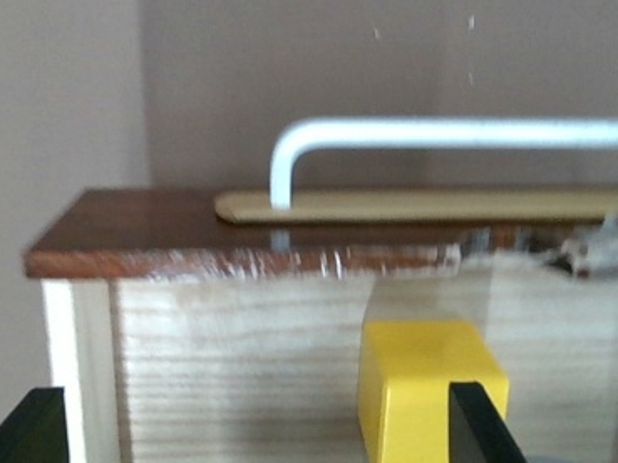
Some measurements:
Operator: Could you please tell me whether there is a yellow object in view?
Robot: Yes, there is a yellow block-shaped object in view.
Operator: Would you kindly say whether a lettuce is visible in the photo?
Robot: No, there isn't one.
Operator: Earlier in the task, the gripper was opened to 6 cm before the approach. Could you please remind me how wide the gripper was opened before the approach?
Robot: The gripper was opened to 6 cm before the approach.
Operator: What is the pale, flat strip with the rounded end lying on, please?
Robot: It is lying on the shiny dark brown top surface.
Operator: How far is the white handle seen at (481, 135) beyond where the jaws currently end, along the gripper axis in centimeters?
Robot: 7.8 cm
